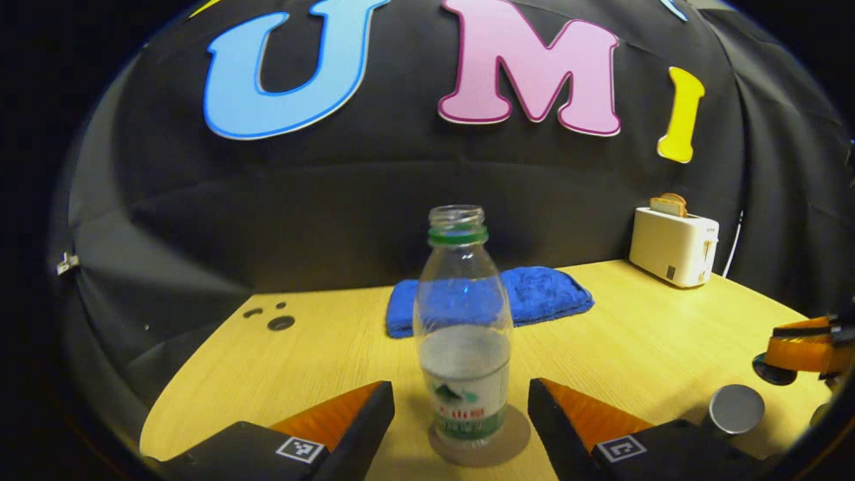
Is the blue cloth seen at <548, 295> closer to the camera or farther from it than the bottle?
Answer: Farther
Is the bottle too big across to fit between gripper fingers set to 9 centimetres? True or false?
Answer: False
